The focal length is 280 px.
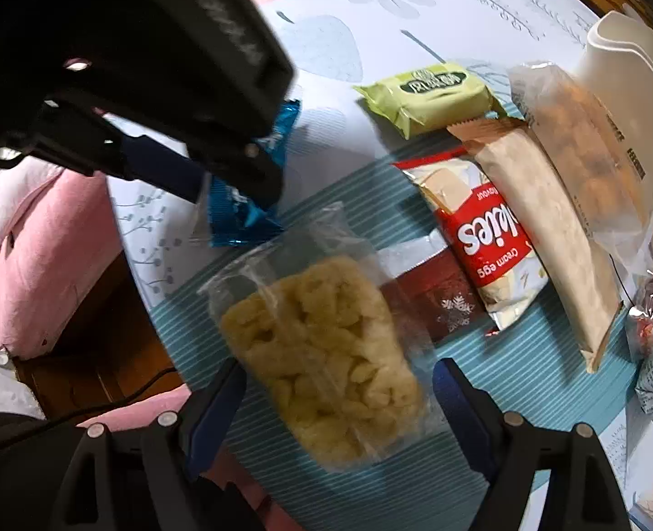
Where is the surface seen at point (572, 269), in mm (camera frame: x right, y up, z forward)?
(116, 1, 94)

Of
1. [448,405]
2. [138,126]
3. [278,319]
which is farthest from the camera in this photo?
[138,126]

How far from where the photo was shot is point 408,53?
13.6 cm

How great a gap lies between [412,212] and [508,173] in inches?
2.01

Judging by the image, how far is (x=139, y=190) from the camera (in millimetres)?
152

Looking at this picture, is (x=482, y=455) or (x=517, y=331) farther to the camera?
(x=517, y=331)

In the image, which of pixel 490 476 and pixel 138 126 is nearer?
pixel 490 476

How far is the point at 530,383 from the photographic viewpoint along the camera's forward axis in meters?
0.112

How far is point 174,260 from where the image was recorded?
5.64 inches

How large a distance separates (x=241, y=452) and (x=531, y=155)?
0.224 m

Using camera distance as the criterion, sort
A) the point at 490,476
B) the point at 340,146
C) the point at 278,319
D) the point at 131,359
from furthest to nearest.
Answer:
1. the point at 131,359
2. the point at 340,146
3. the point at 278,319
4. the point at 490,476

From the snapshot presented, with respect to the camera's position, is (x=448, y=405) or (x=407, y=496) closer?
(x=448, y=405)

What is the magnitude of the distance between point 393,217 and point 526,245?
6.6cm

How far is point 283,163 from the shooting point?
0.121 metres

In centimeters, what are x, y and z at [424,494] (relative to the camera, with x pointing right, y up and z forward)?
(5.6, -13.3, 11.4)

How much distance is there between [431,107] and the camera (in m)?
0.111

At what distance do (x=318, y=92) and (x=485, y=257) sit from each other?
126 mm

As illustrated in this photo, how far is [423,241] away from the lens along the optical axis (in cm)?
12.0

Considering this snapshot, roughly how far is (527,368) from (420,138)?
13.6 centimetres

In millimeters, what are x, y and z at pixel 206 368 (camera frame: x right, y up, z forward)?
(-67, -55, 136)

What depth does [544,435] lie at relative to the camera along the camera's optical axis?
53 millimetres

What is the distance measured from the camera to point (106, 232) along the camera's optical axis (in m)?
0.478

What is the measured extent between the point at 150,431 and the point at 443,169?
15.2 centimetres
